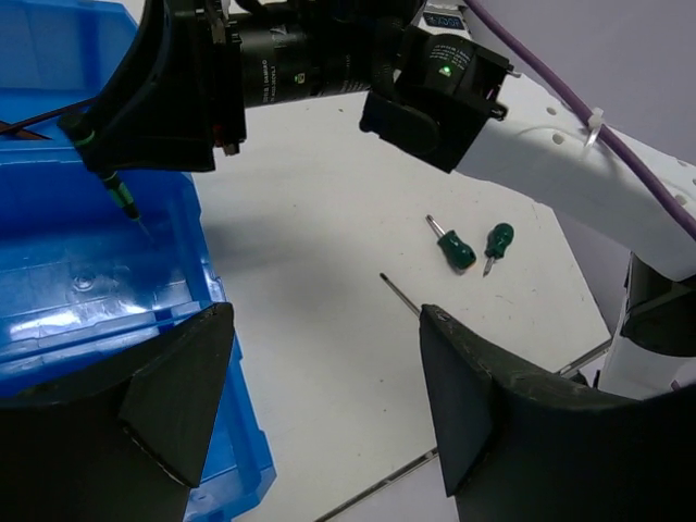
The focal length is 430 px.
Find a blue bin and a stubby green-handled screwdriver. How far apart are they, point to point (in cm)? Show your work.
Blue bin: at (88, 290), depth ≈ 40.6 cm
Stubby green-handled screwdriver: at (460, 256), depth ≈ 61.4 cm
Offset across the image ≈ 41.6 cm
Depth offset = 61.4 - 40.6 = 20.8 cm
Total distance = sqrt(offset across the image^2 + depth offset^2) = sqrt(41.6^2 + 20.8^2) = 46.5 cm
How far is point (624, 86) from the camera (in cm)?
71.5
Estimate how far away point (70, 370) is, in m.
0.307
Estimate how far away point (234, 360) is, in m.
0.397
